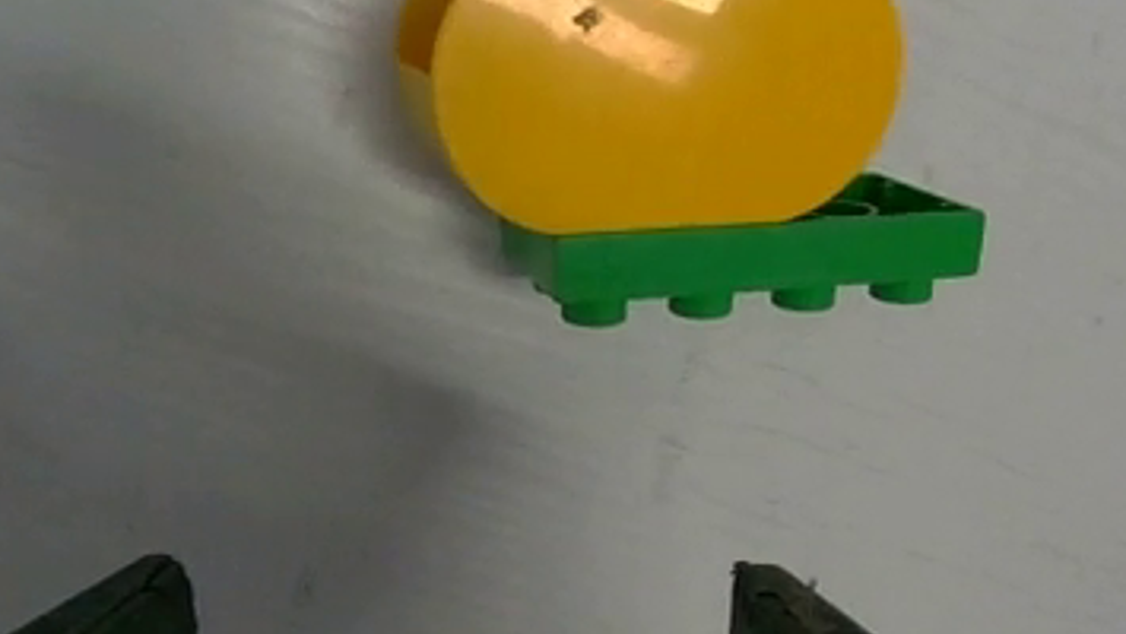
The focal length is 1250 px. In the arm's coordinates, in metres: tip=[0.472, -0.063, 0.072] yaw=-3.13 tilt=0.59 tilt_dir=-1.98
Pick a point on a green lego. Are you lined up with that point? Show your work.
Green lego: at (889, 239)
Spot straight below the gripper: (377, 436)
Gap right in the image ≈ 0.067 m
Gap up in the image ≈ 0.034 m
Image right, in the arm's axes = (cos(yaw), sin(yaw)) = (cos(-3.13), sin(-3.13)) = (-1.000, -0.012)
Image up, in the arm's axes = (-sin(yaw), cos(yaw)) = (0.012, -1.000)
Move = gap right * image right + gap up * image up = 0.067 * (-1.000, -0.012) + 0.034 * (0.012, -1.000) = (-0.067, -0.035) m
Target = tip + move = (0.472, -0.063) + (-0.067, -0.035) = (0.405, -0.098) m
Distance to move = sqrt((-0.067)^2 + (-0.035)^2) = 0.076 m
Lined up (within 0.02 m)? 0.076 >= 0.02, so no
